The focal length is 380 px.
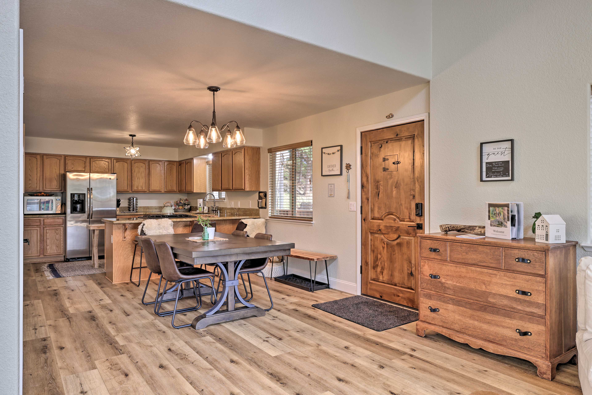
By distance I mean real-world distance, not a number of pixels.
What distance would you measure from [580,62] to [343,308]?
2.99m

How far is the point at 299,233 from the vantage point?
18.6 feet

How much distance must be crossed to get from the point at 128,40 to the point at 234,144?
1.46 m

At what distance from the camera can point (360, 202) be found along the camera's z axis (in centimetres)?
465

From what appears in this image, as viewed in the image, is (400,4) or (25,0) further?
(400,4)

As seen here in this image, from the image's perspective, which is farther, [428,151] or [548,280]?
[428,151]

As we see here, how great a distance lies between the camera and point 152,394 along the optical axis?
230cm

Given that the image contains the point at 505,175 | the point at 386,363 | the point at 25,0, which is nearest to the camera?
the point at 25,0

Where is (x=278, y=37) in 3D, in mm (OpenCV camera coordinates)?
(-132, -1189, 2822)

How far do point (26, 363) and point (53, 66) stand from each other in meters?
2.48

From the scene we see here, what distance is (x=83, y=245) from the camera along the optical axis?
7344mm

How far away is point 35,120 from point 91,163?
7.15 ft

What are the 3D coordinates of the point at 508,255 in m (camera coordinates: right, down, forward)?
(1.51, 0.41, 2.69)

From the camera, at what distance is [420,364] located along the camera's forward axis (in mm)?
2725

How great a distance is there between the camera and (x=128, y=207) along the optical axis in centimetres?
869

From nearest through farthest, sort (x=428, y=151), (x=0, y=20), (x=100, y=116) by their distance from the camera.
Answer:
(x=0, y=20) → (x=428, y=151) → (x=100, y=116)

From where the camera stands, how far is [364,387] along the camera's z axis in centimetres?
240

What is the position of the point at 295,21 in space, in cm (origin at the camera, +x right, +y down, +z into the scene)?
(-1, -132, 286)

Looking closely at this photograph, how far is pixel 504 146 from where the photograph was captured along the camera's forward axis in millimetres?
3234

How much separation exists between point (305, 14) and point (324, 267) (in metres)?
3.30

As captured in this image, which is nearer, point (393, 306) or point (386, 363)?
point (386, 363)

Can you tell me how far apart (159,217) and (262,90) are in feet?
11.4

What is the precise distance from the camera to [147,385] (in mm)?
2414
